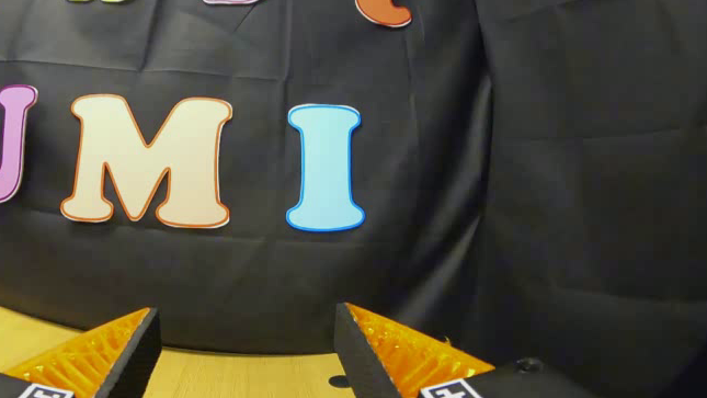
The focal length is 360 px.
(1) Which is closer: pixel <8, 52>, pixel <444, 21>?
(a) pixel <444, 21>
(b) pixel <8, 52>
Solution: (b) pixel <8, 52>
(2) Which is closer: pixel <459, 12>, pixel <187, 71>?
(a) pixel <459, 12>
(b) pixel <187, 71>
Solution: (b) pixel <187, 71>
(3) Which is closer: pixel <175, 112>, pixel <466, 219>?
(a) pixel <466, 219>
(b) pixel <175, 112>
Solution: (b) pixel <175, 112>
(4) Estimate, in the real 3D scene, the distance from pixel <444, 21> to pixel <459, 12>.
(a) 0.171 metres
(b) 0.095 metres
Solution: (b) 0.095 metres
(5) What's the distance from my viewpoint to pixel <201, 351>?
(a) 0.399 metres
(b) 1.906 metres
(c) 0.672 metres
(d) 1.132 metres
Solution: (c) 0.672 metres
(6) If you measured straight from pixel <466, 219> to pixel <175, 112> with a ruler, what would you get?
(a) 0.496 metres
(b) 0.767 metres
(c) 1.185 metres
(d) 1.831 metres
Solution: (b) 0.767 metres
